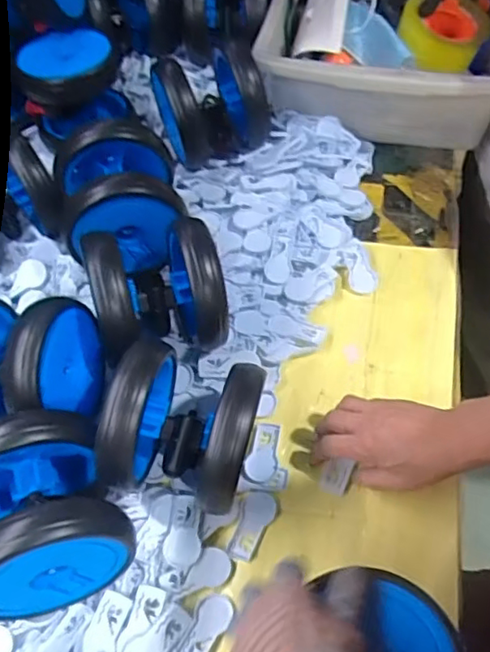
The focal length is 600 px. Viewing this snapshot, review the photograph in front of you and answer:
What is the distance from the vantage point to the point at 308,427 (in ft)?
2.005

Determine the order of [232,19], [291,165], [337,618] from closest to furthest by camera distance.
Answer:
[337,618], [291,165], [232,19]

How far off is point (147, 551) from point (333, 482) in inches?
7.29

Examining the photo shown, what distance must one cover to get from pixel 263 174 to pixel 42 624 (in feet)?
1.877

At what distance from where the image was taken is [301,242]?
2.415 feet

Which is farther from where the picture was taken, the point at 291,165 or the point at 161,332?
the point at 291,165

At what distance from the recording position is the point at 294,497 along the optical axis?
1.863 feet

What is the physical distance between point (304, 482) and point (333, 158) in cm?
45.2

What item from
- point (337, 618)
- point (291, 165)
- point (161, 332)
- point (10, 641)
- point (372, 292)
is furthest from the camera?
point (291, 165)

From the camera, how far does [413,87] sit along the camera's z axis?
2.439ft

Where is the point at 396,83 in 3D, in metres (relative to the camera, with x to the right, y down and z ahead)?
(0.187, -0.300, 0.745)

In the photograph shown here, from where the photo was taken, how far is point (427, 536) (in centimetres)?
53.9

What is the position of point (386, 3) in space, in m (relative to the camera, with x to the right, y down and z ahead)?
(0.207, -0.469, 0.884)

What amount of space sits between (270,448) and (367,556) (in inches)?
5.49

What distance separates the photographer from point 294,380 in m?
0.651

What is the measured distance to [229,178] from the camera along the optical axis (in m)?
0.808

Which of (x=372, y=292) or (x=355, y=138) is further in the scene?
(x=355, y=138)

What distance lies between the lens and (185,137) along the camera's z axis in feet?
2.635

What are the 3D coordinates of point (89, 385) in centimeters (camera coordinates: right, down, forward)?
(-15.2, 5.9, 59.5)

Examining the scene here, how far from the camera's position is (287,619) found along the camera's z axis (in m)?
0.362

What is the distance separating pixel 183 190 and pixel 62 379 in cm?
34.0

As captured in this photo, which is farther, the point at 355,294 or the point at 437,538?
the point at 355,294

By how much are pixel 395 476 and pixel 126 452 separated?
23.3cm
